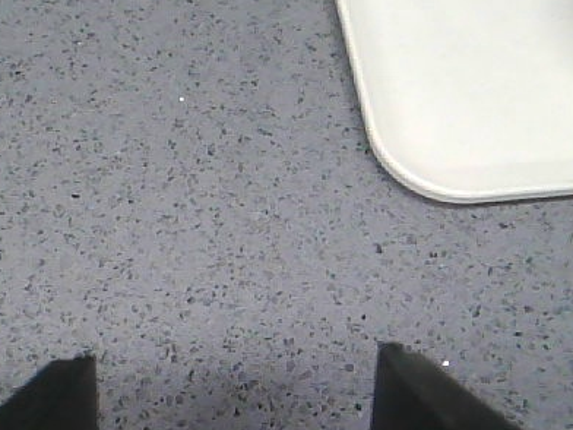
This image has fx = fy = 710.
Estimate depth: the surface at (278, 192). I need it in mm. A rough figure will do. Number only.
271
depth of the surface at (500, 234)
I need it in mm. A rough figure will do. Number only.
275
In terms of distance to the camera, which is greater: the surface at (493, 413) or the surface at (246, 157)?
surface at (246, 157)
